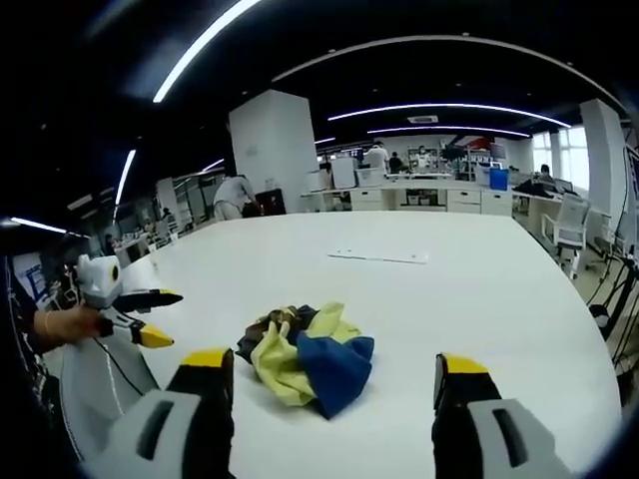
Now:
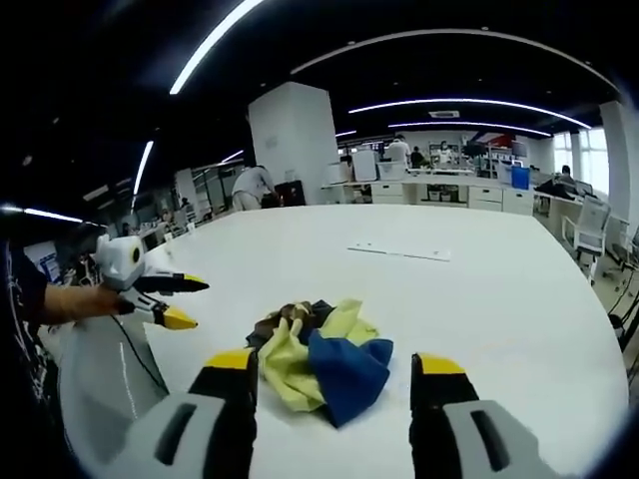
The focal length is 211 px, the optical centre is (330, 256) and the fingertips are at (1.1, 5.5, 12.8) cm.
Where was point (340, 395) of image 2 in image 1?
[329, 389]
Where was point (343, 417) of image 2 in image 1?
[333, 409]
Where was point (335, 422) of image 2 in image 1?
[326, 414]
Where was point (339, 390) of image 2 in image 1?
[328, 384]
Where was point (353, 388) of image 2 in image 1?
[340, 382]
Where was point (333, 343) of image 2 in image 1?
[320, 342]
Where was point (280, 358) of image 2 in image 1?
[271, 358]
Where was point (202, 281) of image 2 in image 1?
[177, 294]
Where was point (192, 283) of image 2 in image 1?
[168, 297]
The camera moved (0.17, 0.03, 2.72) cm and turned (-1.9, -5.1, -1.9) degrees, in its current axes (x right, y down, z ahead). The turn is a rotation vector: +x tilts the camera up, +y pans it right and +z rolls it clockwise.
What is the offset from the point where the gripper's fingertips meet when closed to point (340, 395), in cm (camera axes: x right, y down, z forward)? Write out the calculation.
Match in image 1: (329, 389)
Lens distortion: too large to triangulate
Depth by eye ≈ 18.8 cm
Right of the camera ≈ 1.1 cm
Down from the camera ≈ 14.8 cm
Offset = (right, down, depth) - fingertips = (1.1, 14.8, 18.8) - (1.1, 5.5, 12.8) = (0.0, 9.3, 6.0) cm
If I closed now, would that point be between the fingertips? no
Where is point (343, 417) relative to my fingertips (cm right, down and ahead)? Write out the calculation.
Match in image 1: (333, 409)
Lens distortion: too large to triangulate
Depth by eye ≈ 17.7 cm
Right of the camera ≈ 1.5 cm
Down from the camera ≈ 17.3 cm
Offset = (right, down, depth) - fingertips = (1.5, 17.3, 17.7) - (1.1, 5.5, 12.8) = (0.4, 11.8, 4.9) cm
If I closed now, would that point be between the fingertips? no
